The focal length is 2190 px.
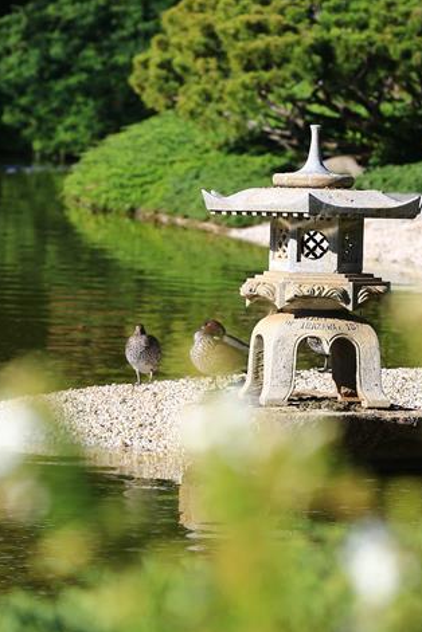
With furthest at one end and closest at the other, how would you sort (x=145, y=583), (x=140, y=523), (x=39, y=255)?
(x=39, y=255)
(x=140, y=523)
(x=145, y=583)

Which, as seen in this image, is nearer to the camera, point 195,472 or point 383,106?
point 195,472

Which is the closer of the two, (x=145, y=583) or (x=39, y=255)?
(x=145, y=583)

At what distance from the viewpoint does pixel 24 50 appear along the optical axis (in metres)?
37.0

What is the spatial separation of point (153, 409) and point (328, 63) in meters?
13.8

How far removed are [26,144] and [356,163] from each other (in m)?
9.88

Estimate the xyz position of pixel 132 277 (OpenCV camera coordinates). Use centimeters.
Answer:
(-78, -39, 2181)

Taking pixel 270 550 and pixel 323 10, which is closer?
pixel 270 550

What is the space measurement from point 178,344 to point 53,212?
457 inches

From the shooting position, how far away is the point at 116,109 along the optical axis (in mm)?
36004

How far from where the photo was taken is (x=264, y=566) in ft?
10.5

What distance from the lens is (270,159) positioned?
28.7m

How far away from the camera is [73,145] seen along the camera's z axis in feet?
119

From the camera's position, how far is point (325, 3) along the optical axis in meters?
28.3

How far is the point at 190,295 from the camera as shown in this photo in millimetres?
20205

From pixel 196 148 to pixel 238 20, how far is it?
9.60 ft

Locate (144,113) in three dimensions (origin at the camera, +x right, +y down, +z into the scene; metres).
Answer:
(-1.10, -3.37, 36.19)

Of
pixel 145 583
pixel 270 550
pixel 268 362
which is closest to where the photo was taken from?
pixel 270 550

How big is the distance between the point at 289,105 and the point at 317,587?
80.2ft

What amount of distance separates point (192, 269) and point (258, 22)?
588cm

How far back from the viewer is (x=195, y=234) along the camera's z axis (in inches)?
1059

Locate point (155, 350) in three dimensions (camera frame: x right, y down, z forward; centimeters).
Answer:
(-37, 23, 1438)

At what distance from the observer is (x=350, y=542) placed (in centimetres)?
421
